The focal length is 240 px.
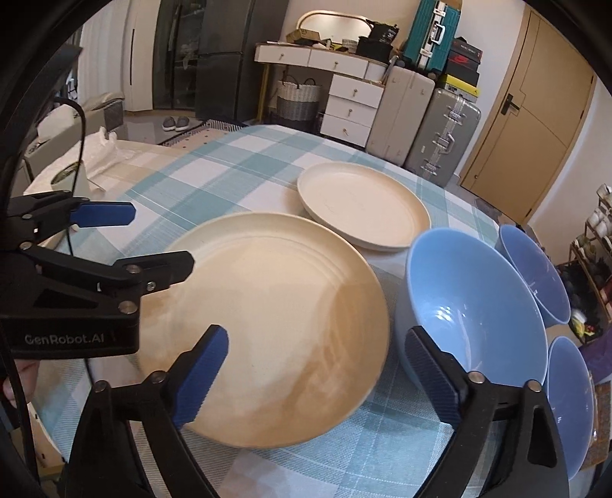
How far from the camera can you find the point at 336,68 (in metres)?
1.065

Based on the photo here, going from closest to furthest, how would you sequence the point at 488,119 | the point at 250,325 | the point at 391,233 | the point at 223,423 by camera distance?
the point at 223,423 < the point at 250,325 < the point at 391,233 < the point at 488,119

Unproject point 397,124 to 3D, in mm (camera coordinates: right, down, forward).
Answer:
(500, -875, 1210)

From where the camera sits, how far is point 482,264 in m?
0.183

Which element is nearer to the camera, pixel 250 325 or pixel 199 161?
pixel 250 325

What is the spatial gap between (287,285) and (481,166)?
2.105 metres

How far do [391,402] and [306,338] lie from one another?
0.084 meters

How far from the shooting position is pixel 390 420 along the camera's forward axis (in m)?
0.142

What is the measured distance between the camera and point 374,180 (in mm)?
348

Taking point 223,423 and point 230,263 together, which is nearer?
point 223,423

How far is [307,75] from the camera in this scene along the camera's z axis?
4.344ft

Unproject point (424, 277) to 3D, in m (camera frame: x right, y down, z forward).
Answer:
(0.092, 0.011, 0.185)

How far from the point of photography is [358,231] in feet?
0.900

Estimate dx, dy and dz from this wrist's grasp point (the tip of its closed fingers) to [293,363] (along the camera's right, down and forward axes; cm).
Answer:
(-1.8, 3.1, 2.1)

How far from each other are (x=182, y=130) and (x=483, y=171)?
8.140 feet

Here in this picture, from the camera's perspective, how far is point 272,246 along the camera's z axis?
0.209 meters

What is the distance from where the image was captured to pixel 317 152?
40.7 centimetres

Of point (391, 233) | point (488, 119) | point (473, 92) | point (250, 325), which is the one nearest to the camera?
point (250, 325)

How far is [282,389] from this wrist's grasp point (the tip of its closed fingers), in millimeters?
52

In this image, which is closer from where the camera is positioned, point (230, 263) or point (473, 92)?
point (230, 263)

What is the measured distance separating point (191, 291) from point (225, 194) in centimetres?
15.3

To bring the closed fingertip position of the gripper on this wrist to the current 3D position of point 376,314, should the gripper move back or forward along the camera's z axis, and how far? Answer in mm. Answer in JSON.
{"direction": "forward", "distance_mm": 32}

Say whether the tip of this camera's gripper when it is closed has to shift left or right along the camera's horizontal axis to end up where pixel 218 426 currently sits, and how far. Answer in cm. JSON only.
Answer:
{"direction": "left", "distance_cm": 5.9}

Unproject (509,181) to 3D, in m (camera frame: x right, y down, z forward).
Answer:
(1.689, -0.734, 1.446)

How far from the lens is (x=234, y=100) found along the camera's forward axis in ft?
4.504

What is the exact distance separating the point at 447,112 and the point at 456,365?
4.973ft

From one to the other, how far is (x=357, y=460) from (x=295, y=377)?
7.7 centimetres
